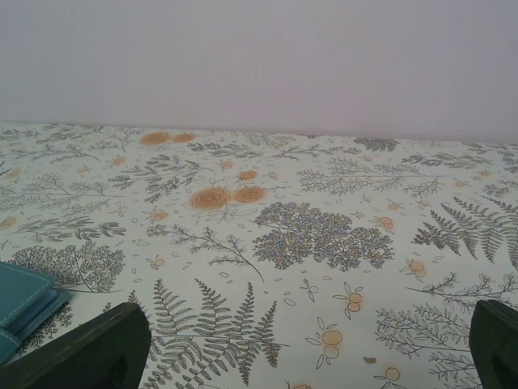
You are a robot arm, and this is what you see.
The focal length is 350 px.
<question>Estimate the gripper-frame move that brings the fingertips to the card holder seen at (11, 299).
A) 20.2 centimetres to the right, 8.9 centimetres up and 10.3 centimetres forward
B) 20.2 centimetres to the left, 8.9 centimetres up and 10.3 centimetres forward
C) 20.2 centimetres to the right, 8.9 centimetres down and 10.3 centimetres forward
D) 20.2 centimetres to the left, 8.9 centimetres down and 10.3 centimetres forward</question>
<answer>D)</answer>
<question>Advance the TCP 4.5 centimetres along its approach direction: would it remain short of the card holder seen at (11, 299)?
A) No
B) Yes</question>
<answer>B)</answer>
